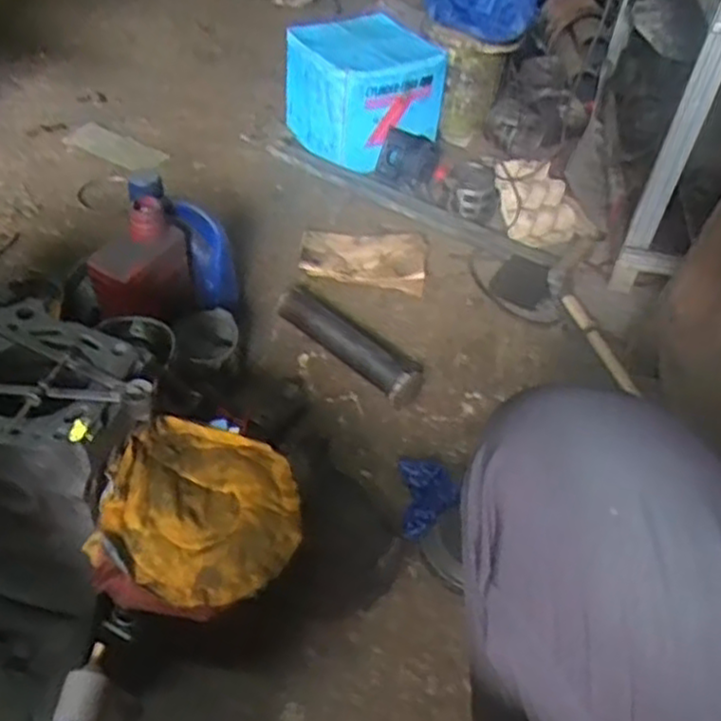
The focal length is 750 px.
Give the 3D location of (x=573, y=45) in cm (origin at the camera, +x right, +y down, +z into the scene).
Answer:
(46.0, -68.2, 162.5)

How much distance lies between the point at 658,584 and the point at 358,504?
531mm

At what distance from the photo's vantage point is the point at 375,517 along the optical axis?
32.73 inches

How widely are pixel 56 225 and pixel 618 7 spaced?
1.19 metres

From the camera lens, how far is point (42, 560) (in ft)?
2.07

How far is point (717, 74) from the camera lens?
935 mm

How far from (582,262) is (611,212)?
12.2 cm

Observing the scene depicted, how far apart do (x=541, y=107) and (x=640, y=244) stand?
0.57 metres

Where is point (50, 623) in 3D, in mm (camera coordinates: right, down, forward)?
(-268, 228, 650)

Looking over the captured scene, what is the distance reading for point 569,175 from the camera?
1354 millimetres

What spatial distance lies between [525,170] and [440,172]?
19.4 centimetres

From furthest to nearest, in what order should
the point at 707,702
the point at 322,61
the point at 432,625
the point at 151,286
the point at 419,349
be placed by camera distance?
1. the point at 322,61
2. the point at 419,349
3. the point at 151,286
4. the point at 432,625
5. the point at 707,702

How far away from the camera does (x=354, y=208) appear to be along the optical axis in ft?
4.22

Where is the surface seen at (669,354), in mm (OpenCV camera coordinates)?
(413, -8, 1005)

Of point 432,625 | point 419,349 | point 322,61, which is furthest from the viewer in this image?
point 322,61

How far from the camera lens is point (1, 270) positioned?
1104 mm

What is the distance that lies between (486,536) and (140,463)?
338mm

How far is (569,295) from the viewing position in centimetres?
112.0

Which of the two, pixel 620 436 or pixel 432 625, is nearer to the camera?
pixel 620 436

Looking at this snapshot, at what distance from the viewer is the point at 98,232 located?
1.17 meters

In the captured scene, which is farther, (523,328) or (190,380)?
(523,328)

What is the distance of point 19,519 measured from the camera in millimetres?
609
